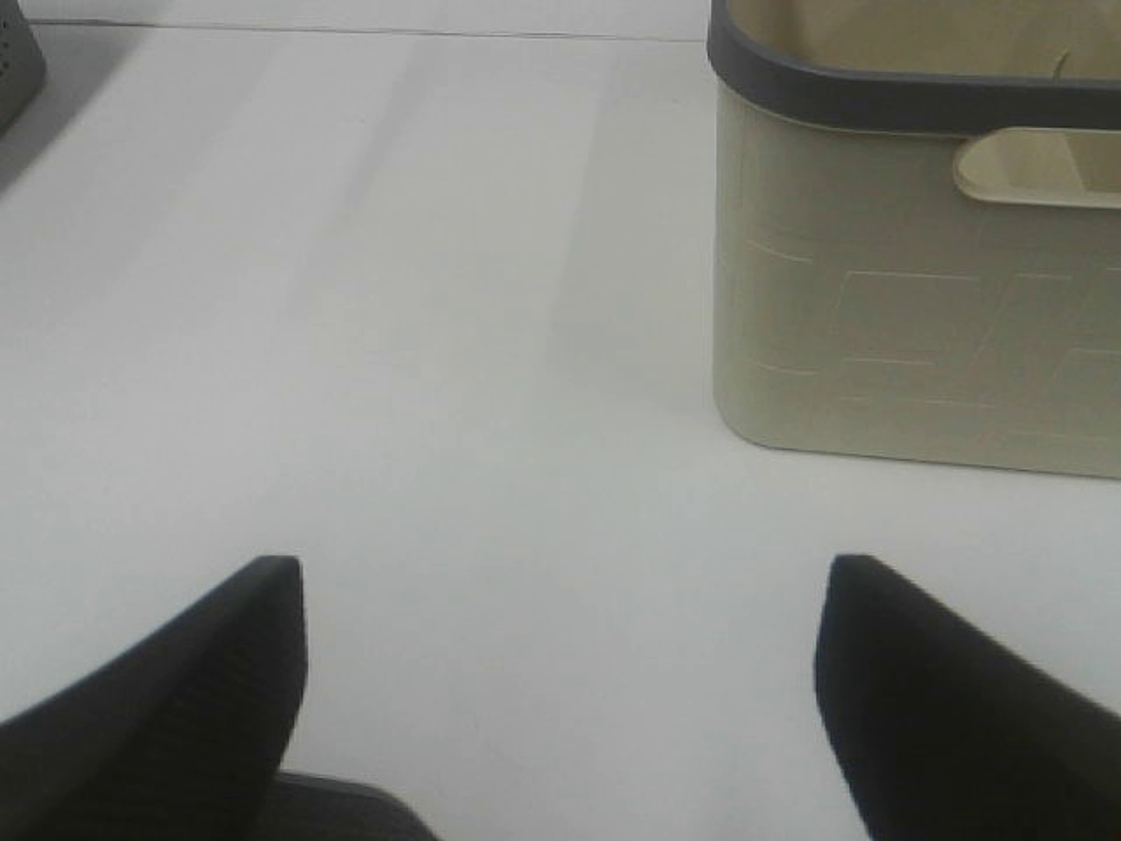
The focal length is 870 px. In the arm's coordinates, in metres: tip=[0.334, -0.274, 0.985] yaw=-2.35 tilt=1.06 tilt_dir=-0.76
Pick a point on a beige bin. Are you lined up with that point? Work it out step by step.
Beige bin: at (920, 165)
Where the gripper would land, going straight down: below the image
Gap right in the image ≈ 0.116 m
Gap up in the image ≈ 0.182 m
Image right, in the arm's axes = (cos(yaw), sin(yaw)) = (cos(-2.35), sin(-2.35)) = (-0.703, -0.711)
Image up, in the arm's axes = (-sin(yaw), cos(yaw)) = (0.711, -0.703)
Move = gap right × image right + gap up × image up = 0.116 × (-0.703, -0.711) + 0.182 × (0.711, -0.703) = (0.048, -0.210) m
New position = tip + move = (0.334, -0.274) + (0.048, -0.210) = (0.382, -0.484) m
Distance to move = √(0.048² + (-0.210)²) = 0.215 m
Lined up (within 0.02 m)? 0.215 ≥ 0.02, so no
